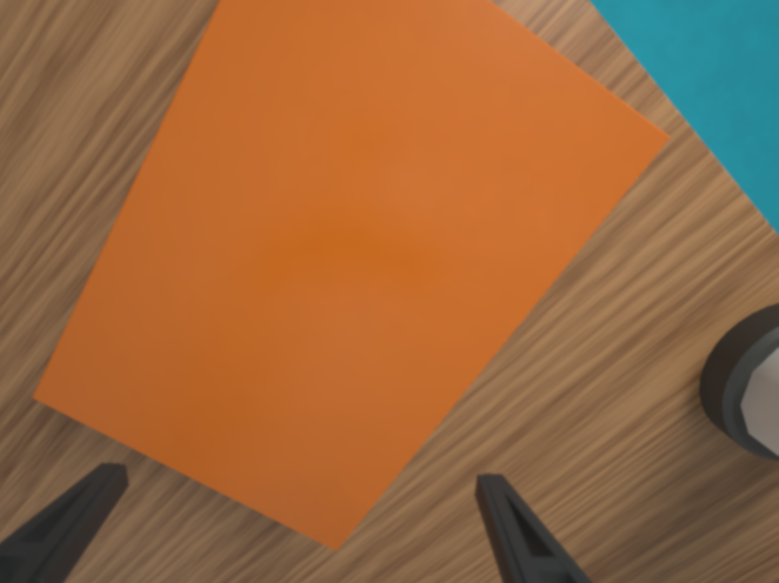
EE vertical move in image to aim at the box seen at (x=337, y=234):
Up.
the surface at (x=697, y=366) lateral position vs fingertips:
Right by 0.20 m.
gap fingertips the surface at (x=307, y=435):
0.09 m.
